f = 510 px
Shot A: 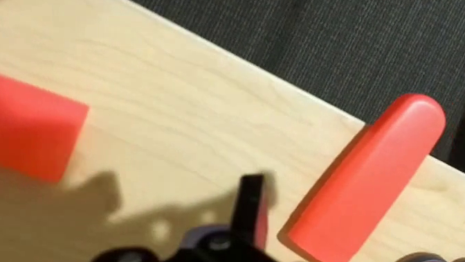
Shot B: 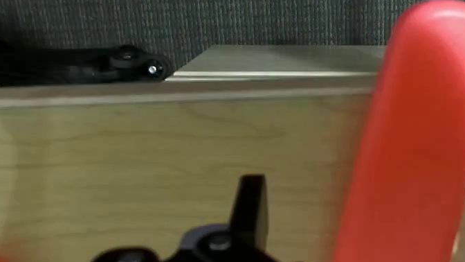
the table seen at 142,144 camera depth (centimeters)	19.7
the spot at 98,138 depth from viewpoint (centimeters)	19.9
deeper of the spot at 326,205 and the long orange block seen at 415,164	spot at 326,205
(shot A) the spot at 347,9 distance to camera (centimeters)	108.8
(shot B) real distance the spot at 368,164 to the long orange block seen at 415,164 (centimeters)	1.6
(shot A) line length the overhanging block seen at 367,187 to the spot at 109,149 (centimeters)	14.6
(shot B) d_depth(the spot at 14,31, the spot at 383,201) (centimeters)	86.8
